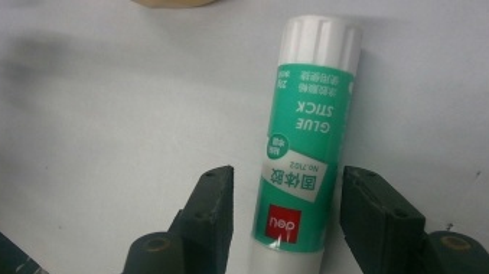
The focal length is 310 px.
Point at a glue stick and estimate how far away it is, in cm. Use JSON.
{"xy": [320, 39], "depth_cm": 8.9}
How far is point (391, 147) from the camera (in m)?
0.10
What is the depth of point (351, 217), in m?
0.09
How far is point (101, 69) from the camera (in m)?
0.18
